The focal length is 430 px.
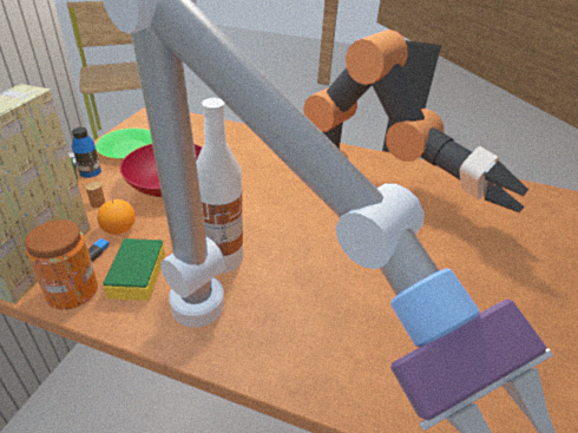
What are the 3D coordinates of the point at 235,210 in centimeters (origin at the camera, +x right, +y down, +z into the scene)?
(-8.6, -1.0, 68.4)

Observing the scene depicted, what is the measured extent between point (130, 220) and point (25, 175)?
0.200m

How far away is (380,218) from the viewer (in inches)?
16.14

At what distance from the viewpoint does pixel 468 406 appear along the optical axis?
1.242 feet

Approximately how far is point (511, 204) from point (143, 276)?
0.662 metres

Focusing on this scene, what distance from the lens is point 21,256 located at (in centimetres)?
66.9

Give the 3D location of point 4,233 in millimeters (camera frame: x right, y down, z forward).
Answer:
(-417, 24, 625)

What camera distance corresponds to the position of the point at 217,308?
663 millimetres

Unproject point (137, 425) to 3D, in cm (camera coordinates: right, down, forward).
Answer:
(-50.6, 69.4, 146.6)

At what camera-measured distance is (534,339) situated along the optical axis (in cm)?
38.6

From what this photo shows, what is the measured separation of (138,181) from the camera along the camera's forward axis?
93.3 cm

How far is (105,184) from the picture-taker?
0.940m

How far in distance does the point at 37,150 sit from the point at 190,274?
0.313 m

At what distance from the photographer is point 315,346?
65.0cm

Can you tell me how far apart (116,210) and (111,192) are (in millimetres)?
158

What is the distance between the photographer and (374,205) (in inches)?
16.66
